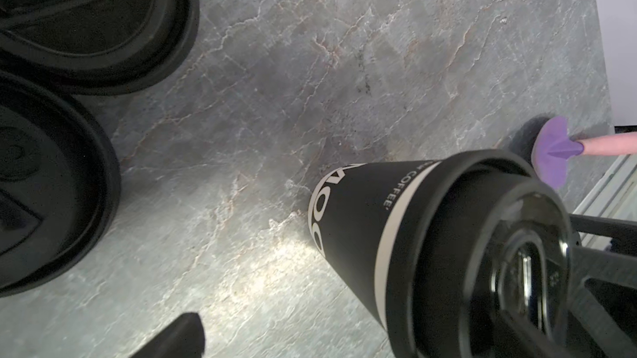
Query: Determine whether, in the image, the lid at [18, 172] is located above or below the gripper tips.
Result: above
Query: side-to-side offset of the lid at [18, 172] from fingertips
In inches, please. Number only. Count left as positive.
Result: 4.8
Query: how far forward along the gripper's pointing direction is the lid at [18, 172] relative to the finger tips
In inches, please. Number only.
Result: 1.5
